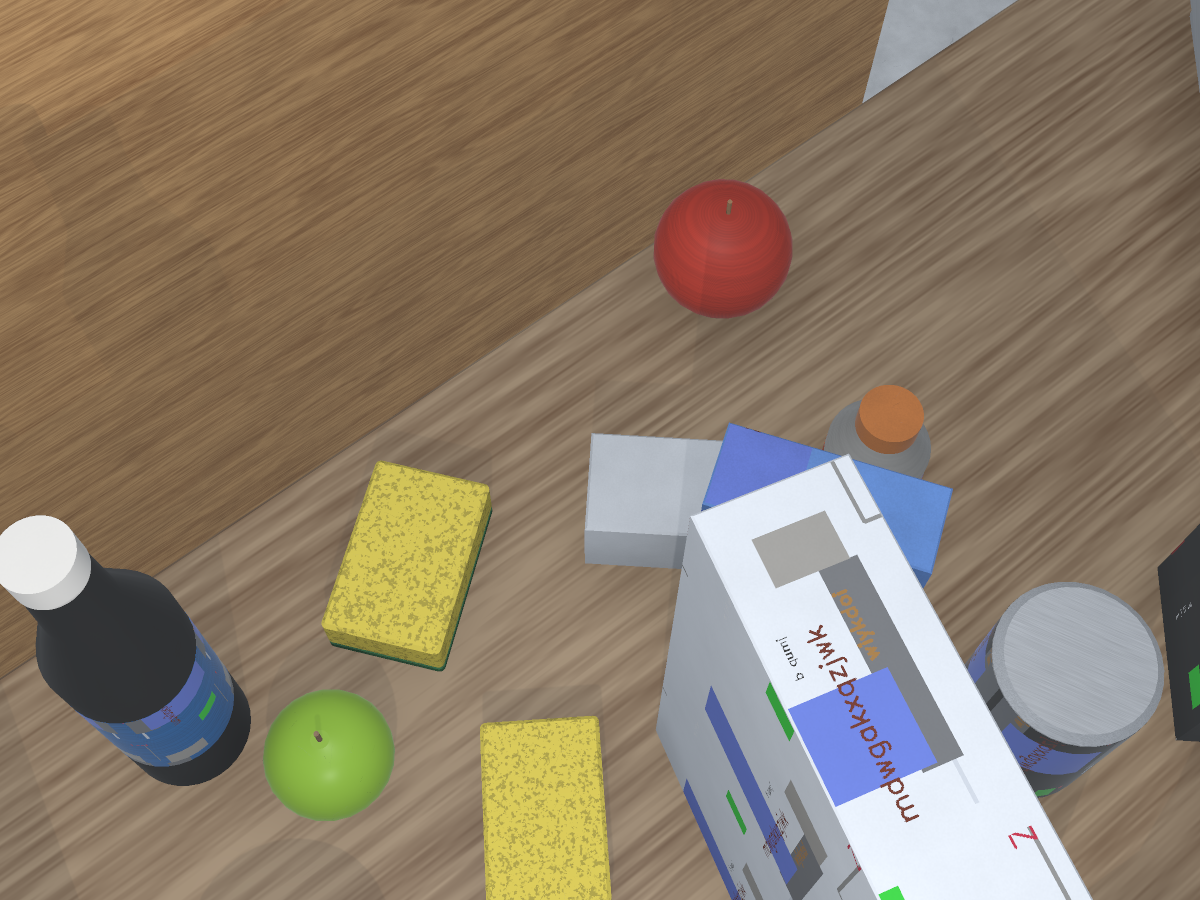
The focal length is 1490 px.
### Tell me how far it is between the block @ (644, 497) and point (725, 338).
13.6cm

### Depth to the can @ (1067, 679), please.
It's about 63.9cm away.

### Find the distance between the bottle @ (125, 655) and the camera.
Approximately 58.6cm.

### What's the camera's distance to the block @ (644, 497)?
Depth: 74.2cm.

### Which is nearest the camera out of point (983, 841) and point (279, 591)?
That's point (983, 841).

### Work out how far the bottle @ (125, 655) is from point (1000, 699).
~36.5cm

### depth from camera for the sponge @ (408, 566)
Maybe 74.2cm.

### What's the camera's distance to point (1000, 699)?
64.5cm.

